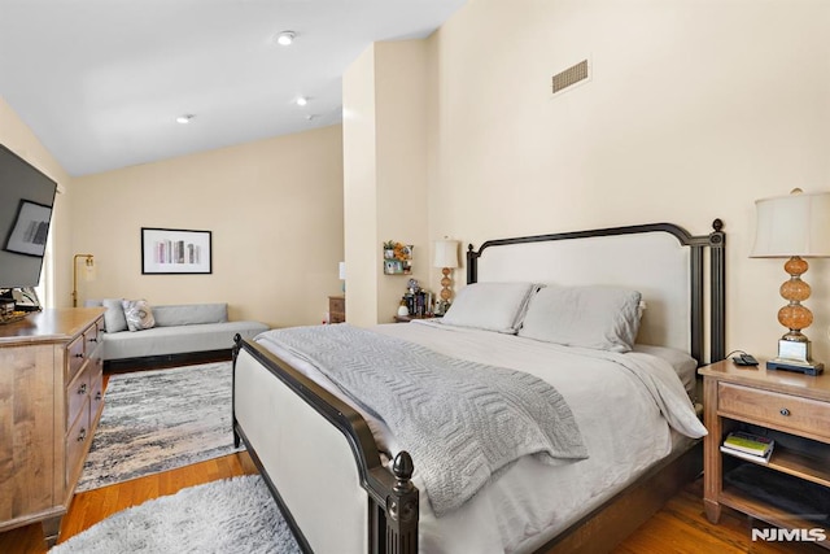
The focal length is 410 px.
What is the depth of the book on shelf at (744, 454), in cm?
172.1
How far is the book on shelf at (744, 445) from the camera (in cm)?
176.5
